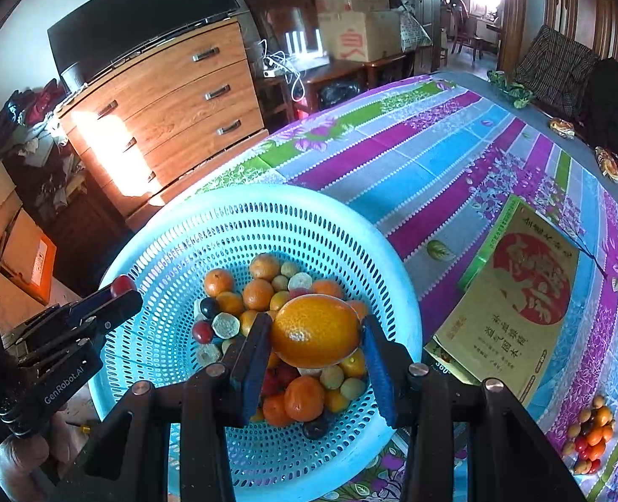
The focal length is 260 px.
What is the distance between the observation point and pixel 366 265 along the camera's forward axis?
0.889 ft

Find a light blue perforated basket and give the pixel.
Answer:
[182, 226]

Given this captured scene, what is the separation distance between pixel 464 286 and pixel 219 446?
353 mm

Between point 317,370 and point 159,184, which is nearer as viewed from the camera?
point 317,370

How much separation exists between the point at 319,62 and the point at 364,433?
4.943 feet

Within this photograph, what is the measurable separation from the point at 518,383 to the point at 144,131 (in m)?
1.166

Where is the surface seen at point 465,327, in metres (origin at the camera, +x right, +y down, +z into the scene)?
(0.134, 0.065, 0.186)

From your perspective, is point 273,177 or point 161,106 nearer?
point 273,177

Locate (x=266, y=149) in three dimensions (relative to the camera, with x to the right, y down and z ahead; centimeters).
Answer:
(-9.3, -21.9, 52.7)

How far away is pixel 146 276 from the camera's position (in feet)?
0.941

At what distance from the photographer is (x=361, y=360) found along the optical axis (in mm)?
232

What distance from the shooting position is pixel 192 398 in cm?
6.2

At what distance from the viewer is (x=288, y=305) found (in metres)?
0.114

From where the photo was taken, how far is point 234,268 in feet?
1.172

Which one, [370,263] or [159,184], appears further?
[159,184]

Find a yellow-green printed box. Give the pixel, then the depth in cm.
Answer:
(516, 303), 18.6 cm

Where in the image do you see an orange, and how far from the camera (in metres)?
(314, 331), 0.102 metres

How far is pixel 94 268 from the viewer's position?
2.978ft

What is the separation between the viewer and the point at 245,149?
1125mm

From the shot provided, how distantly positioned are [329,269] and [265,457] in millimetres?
241
